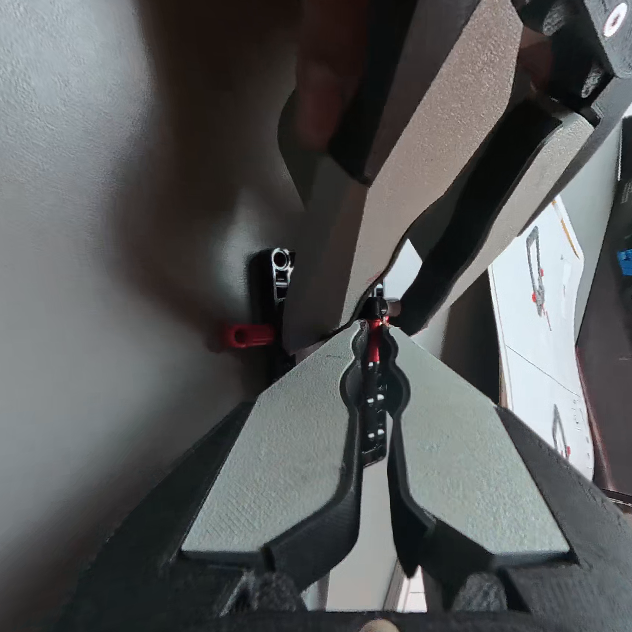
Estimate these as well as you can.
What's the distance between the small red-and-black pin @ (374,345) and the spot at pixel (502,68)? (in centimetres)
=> Estimated: 7.4 cm.
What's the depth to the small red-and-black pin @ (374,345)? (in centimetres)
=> The camera is 12.3 cm from the small red-and-black pin @ (374,345).
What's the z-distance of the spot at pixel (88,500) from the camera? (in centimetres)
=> Around 10.8 cm.
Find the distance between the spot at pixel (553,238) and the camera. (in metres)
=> I'd estimate 0.324 m.
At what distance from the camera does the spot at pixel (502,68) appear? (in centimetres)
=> It's roughly 8.6 cm from the lens.
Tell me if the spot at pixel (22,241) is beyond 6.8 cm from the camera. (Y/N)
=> Y
